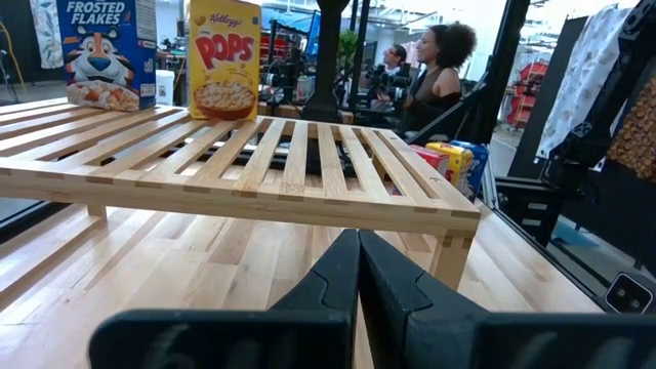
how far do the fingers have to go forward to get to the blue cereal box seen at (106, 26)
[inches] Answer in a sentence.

Along where the gripper points, the separation between its tips and the blue cereal box seen at (106, 26) is 10.2 in.

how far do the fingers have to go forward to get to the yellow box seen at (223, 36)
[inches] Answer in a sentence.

Along where the gripper points, the separation between its tips and the yellow box seen at (223, 36) is 10.6 in.

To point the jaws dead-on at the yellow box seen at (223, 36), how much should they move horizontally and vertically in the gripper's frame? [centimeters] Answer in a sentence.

The sideways and vertical offset from the gripper's axis to the yellow box seen at (223, 36) is 11.9 cm to the left and 8.5 cm up.

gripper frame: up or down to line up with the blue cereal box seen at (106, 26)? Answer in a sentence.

To aim directly at the blue cereal box seen at (106, 26), the end effector must shift, in its own frame, up.

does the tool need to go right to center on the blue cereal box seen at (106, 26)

No

